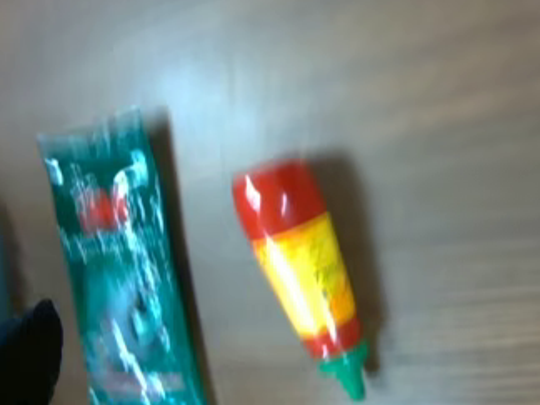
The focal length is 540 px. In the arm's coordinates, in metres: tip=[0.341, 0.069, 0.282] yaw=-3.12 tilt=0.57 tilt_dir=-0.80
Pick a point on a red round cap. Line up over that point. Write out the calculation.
Red round cap: pixel (277, 194)
Where the gripper would land: (498, 180)
Offset right in the picture ~ -0.139 m
Offset up in the picture ~ -0.012 m
Picture right, in the arm's axes = (cos(yaw), sin(yaw)) = (cos(-3.12), sin(-3.12)) = (-1.000, -0.022)
Picture up, in the arm's axes = (-sin(yaw), cos(yaw)) = (0.022, -1.000)
Move = offset right * picture right + offset up * picture up = -0.139 * (-1.000, -0.022) + (-0.012) * (0.022, -1.000) = (0.139, 0.015) m
Goal = tip + move = (0.341, 0.069) + (0.139, 0.015) = (0.480, 0.084) m
Length of the move = sqrt(0.139**2 + 0.015**2) = 0.140 m
Already lined up (within 0.02 m)? 0.140 >= 0.02, so no
